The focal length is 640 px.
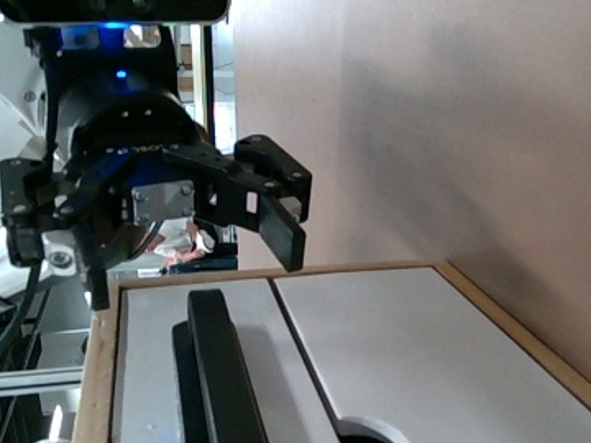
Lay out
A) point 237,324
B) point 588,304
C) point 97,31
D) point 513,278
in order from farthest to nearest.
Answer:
point 97,31
point 513,278
point 237,324
point 588,304

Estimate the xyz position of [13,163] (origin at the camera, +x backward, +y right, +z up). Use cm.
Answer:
(-33.8, -14.5, 2.9)

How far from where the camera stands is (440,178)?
397mm

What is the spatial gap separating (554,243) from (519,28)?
105mm

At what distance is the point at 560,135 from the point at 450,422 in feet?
0.444

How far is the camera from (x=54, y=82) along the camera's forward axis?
13.77 inches

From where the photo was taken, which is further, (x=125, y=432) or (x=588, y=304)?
(x=588, y=304)

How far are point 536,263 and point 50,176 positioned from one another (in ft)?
0.815

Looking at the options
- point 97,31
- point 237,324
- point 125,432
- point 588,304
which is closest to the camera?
point 125,432

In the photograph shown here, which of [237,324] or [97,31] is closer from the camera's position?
[237,324]

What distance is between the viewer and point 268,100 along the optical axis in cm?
95.8

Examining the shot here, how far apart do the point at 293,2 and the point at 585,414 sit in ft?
2.081

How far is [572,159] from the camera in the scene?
0.879ft

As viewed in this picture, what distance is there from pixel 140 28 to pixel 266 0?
0.606m

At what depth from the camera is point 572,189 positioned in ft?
0.880

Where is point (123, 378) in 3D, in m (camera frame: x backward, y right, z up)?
(-0.255, -0.069, -0.064)

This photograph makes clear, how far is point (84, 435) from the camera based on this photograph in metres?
0.217

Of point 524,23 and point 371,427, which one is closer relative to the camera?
point 371,427

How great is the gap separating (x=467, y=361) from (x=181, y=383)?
0.120m

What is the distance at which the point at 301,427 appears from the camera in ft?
0.729

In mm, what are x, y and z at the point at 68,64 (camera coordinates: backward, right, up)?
(-345, -119, 81)

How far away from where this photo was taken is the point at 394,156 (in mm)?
473

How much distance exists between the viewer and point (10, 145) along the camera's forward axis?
0.458 meters
